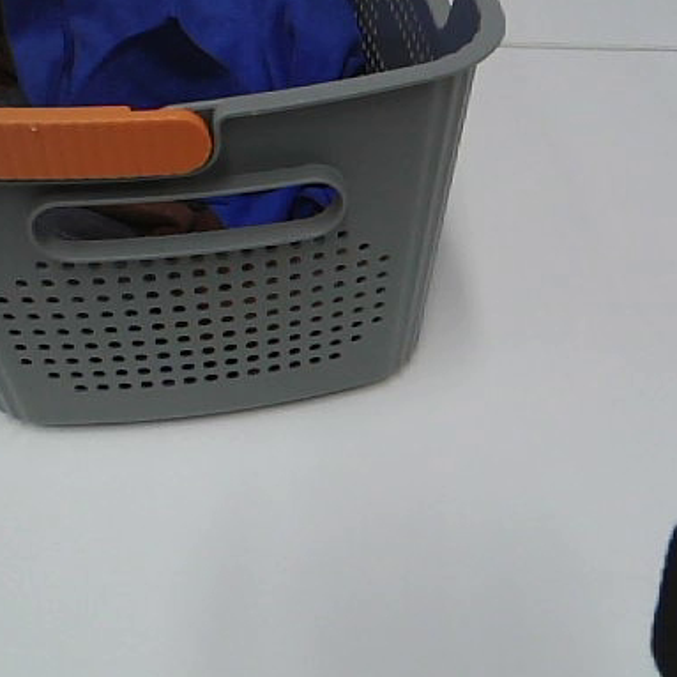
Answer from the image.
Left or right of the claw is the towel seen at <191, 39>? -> left
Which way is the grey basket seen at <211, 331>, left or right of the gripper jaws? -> left
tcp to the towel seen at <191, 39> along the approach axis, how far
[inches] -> around 15.7 inches
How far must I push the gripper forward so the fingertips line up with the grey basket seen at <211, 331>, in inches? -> around 10.6 inches
